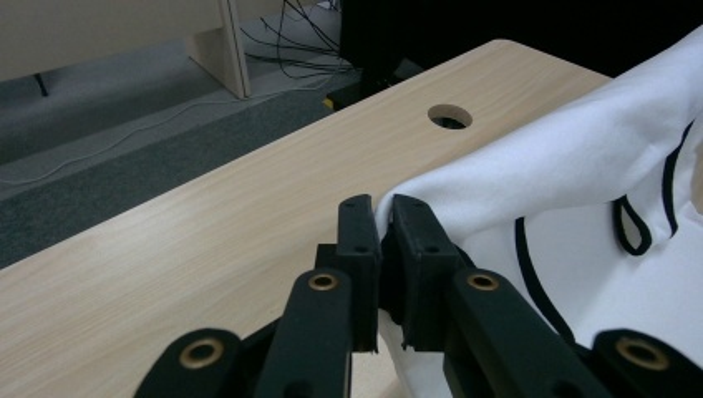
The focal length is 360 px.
As far as I can tell, the white cloth at [581, 156] is 14.7 centimetres from the camera.
Along the camera's viewing axis, pixel [524, 194] is 12.5 centimetres out.
Pixel [365, 364] sits 21.5 centimetres from the camera.
The camera depth at pixel [135, 121] is 149.3 centimetres.
The additional distance from the camera to pixel [29, 148], beyond pixel [607, 310], is 111.3 centimetres.
